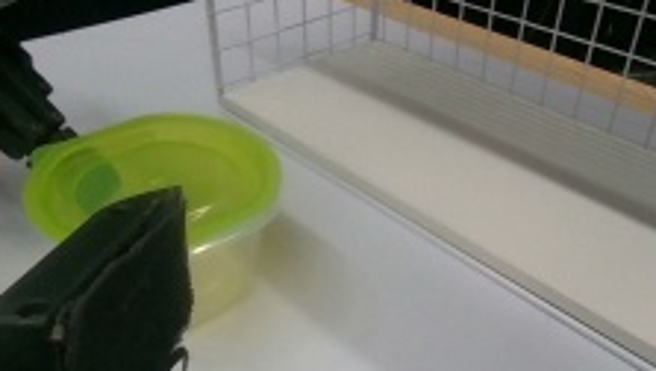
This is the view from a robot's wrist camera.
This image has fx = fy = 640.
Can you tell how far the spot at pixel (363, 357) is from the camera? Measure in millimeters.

Depth: 275 mm.

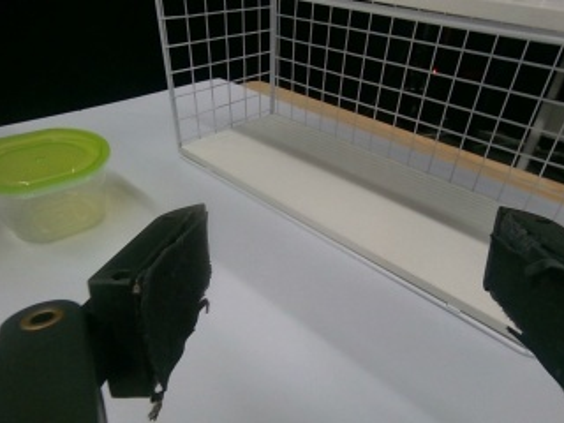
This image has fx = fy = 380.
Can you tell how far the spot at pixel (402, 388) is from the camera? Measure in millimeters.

Depth: 226 mm.

